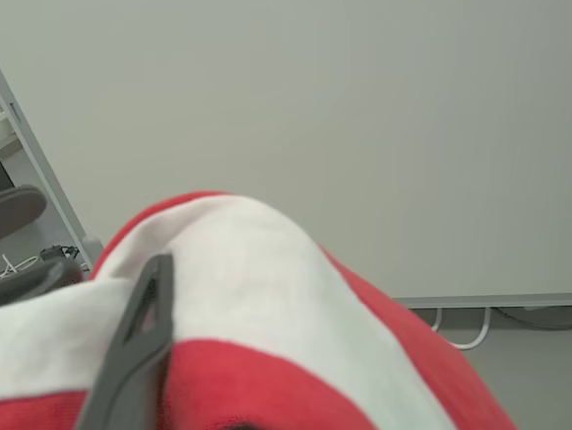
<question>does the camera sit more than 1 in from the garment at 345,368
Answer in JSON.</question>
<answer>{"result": true}</answer>
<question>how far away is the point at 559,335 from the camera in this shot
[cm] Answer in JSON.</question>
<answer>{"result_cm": 72.5}</answer>
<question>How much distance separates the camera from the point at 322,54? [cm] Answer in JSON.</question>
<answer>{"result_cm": 58.7}</answer>
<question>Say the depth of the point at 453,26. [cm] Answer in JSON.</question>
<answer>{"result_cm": 54.6}</answer>
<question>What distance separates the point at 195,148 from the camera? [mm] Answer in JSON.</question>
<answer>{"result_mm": 692}</answer>
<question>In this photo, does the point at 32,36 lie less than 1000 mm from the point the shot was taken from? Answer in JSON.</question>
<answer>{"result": true}</answer>
